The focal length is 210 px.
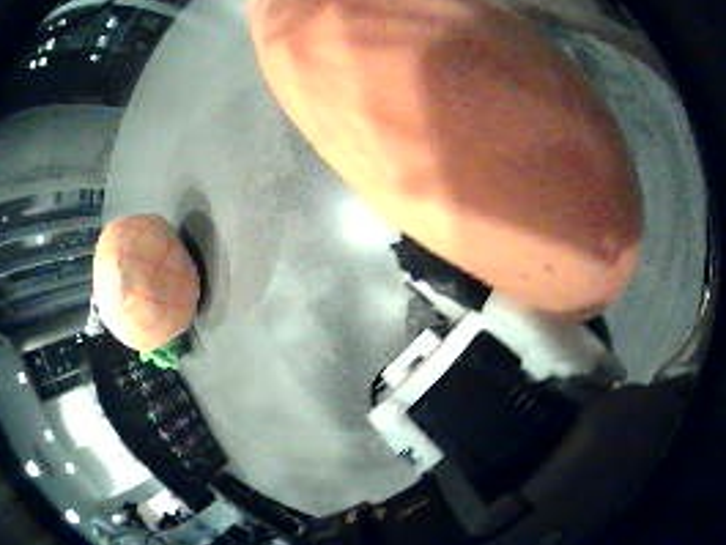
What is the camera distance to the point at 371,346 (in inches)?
3.75

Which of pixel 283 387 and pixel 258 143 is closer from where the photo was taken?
pixel 258 143

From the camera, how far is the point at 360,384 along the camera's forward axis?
0.103 m

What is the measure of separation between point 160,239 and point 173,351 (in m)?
0.129

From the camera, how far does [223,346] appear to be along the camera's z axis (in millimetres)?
143

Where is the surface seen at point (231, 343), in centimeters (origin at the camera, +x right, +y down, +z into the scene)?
(-10.0, 5.8, 13.7)

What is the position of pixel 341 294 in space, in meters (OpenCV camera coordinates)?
(-0.010, 0.010, 0.095)

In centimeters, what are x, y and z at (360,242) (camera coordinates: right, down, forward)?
(-0.1, -1.3, 8.6)

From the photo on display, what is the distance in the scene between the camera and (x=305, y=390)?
118 mm

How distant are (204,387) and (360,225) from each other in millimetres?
268

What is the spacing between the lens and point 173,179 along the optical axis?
130 millimetres

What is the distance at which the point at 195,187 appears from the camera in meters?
0.118

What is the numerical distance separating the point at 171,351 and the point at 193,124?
21.1 centimetres

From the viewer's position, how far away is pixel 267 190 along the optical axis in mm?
96

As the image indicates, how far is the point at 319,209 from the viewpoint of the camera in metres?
0.089

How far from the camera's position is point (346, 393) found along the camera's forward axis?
10.7 centimetres

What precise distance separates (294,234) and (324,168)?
3.5 cm

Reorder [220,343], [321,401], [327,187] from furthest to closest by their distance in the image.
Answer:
1. [220,343]
2. [321,401]
3. [327,187]

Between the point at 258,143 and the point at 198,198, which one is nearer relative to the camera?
the point at 258,143

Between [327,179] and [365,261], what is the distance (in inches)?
1.58

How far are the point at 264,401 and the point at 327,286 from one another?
0.124 meters

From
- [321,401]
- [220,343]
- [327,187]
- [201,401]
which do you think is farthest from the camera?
[201,401]

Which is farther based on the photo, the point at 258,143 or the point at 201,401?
the point at 201,401
